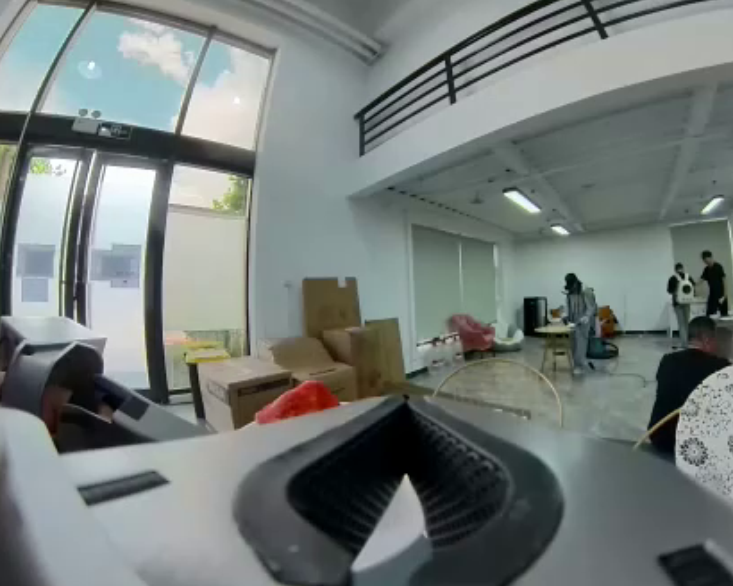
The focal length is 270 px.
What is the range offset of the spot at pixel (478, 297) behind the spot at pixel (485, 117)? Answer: 3.64 m
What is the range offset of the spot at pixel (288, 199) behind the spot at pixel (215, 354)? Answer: 0.59 m
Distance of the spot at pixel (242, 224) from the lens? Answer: 2.99 m
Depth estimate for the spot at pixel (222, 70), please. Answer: 2.55 m
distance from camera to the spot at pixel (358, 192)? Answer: 3.15 m
